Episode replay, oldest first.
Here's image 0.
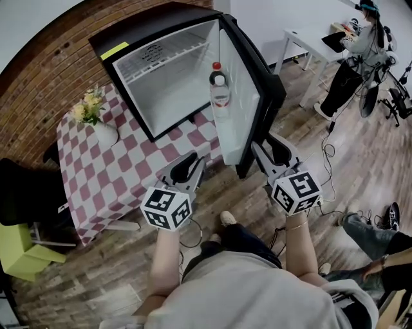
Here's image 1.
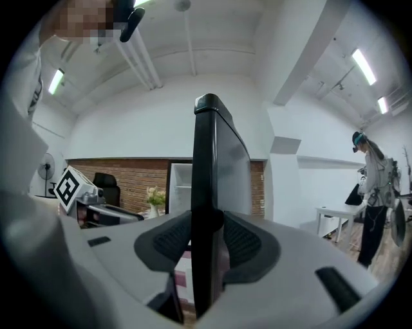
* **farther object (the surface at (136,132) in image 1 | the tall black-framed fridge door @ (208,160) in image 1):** The surface at (136,132) in image 1.
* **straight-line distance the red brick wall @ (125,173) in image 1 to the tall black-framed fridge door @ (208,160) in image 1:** 1.77 metres.
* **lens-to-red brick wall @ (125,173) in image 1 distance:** 1.28 metres.
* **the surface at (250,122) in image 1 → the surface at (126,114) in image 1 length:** 2.14 metres.
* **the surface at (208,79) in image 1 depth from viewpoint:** 1.44 metres.
